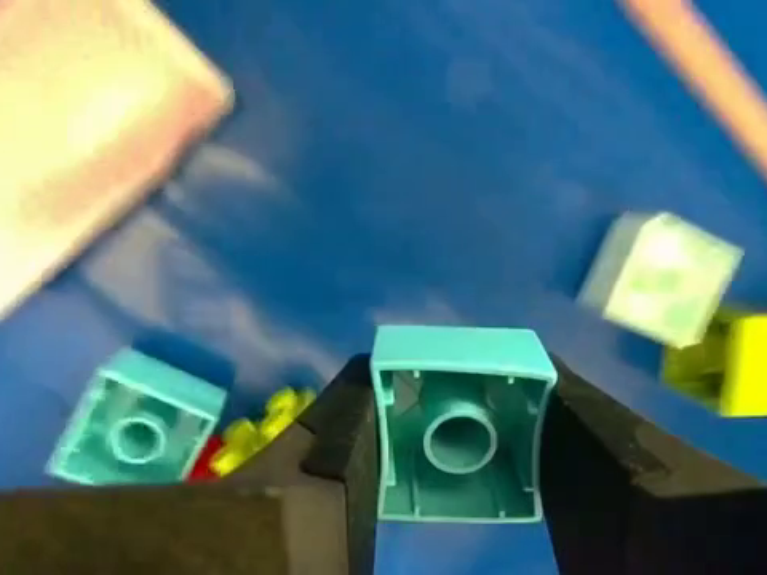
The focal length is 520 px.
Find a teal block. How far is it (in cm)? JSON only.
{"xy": [448, 441], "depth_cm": 9.5}
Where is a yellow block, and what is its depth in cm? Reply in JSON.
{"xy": [763, 334], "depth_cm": 15.1}
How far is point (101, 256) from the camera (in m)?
0.153
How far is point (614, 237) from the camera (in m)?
0.171
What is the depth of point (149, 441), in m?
0.160
